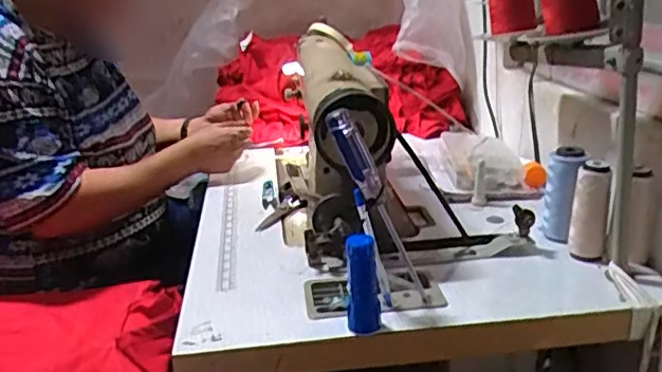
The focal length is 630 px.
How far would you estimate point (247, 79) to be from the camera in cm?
145.7

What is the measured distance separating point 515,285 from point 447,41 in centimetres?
67.3

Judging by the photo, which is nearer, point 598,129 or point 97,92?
point 598,129

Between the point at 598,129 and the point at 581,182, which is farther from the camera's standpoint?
the point at 598,129

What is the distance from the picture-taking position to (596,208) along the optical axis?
726 mm

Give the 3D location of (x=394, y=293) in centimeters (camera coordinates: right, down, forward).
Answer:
(7.0, 11.7, 68.3)

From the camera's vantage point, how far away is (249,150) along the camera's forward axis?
1151 mm

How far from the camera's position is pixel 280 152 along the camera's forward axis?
3.923 feet

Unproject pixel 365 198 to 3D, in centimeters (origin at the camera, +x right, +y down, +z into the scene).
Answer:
(3.4, 1.2, 62.6)

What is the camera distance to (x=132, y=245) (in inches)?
41.33

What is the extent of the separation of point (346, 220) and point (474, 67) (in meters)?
0.638

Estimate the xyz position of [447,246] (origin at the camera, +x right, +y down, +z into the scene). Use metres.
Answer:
(0.147, 0.076, 0.787)

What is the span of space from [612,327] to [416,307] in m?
0.202

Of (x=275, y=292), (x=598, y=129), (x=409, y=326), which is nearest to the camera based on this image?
(x=409, y=326)

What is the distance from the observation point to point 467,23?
1226 millimetres

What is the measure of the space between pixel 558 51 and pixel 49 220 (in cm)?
70.8

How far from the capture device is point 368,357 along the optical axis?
2.024 ft

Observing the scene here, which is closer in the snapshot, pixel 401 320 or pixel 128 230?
pixel 401 320

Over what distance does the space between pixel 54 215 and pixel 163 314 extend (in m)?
0.221

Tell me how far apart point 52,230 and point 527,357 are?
67.2 centimetres

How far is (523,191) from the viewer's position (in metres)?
0.948

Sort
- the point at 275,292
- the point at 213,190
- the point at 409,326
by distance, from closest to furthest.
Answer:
the point at 409,326
the point at 275,292
the point at 213,190

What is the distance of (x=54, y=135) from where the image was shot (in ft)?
2.894
